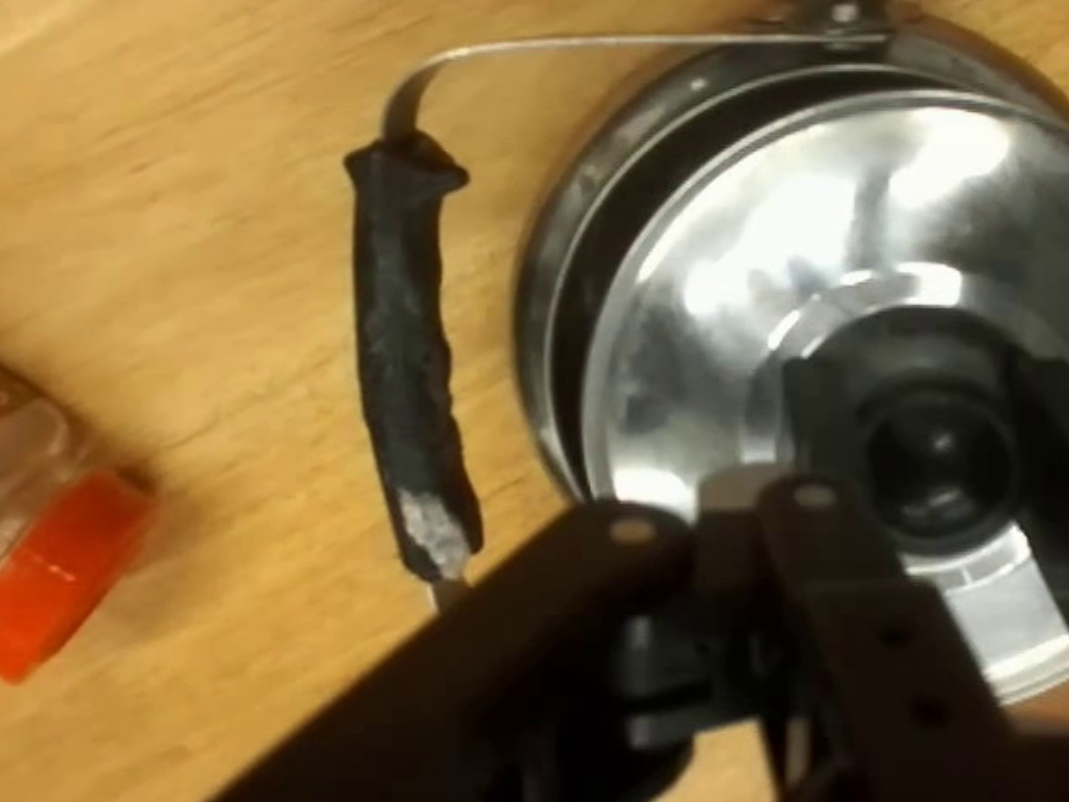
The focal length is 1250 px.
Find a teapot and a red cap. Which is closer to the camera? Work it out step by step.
Teapot: pixel (550, 319), depth ~ 19.0 cm
Red cap: pixel (55, 578), depth ~ 23.3 cm
Comparison: 19.0 < 23.3
Answer: teapot
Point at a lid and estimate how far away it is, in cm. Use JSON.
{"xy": [802, 217], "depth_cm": 16.8}
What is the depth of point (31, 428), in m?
0.245
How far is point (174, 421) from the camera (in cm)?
26.3
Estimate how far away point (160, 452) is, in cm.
26.5
